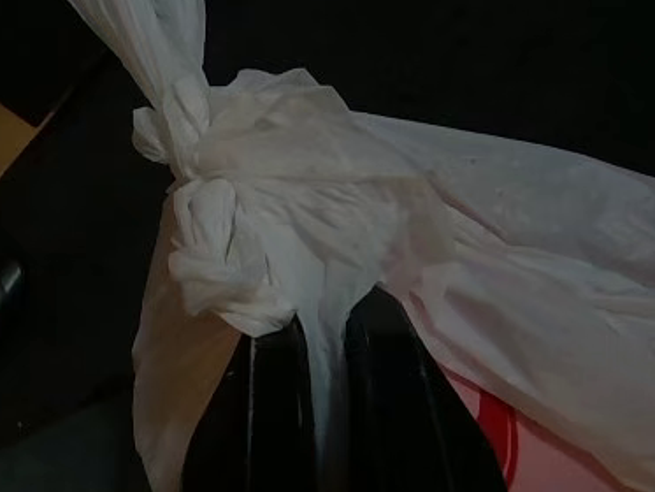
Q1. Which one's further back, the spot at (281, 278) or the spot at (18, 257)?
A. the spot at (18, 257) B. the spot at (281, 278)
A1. A. the spot at (18, 257)

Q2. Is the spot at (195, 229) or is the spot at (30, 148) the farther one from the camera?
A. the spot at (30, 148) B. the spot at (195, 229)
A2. A. the spot at (30, 148)

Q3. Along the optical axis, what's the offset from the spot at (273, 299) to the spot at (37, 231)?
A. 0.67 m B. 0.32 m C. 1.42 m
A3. A. 0.67 m

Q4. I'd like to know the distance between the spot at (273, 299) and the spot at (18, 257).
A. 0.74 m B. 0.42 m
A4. A. 0.74 m

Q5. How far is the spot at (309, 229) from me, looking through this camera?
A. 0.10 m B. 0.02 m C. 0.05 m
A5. A. 0.10 m

